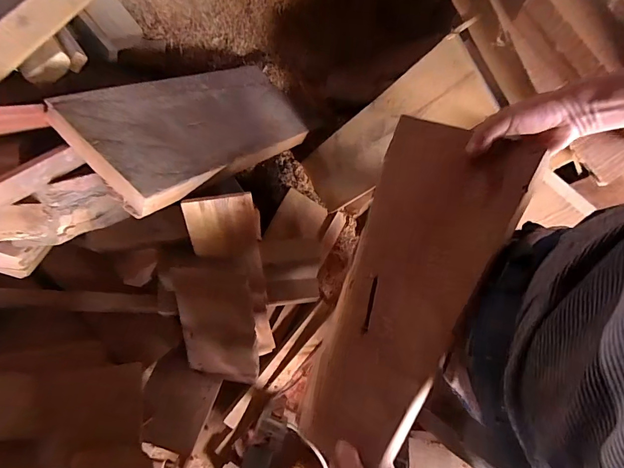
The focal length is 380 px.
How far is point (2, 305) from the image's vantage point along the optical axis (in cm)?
102.6

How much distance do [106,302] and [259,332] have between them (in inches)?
17.85

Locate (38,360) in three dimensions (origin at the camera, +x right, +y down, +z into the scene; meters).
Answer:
(-0.697, 0.322, 0.969)

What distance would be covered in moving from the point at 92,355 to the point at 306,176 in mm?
817

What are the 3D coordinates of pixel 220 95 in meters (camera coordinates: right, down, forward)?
(-0.267, -0.403, 1.106)

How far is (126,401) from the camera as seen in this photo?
39.10 inches

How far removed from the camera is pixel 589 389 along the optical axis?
252mm

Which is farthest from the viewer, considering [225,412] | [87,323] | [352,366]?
[225,412]

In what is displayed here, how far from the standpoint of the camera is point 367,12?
51.82 inches

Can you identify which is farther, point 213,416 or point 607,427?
point 213,416

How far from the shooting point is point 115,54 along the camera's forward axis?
1156 mm

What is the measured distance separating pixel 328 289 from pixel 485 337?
87.9 centimetres

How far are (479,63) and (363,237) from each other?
0.586m

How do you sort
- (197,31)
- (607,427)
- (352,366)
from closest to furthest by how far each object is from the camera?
(607,427)
(352,366)
(197,31)

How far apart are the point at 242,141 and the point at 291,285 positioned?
1.394ft

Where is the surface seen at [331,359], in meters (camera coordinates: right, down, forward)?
(0.026, 0.164, 0.497)

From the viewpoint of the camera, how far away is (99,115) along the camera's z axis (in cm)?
84.2

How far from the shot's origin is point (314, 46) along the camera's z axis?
1324 millimetres

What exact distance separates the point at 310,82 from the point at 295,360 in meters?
0.922

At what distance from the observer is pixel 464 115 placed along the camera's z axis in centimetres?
87.1

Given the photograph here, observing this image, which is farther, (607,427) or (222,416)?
(222,416)

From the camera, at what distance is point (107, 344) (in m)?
1.067

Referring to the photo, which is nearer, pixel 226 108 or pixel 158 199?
pixel 158 199
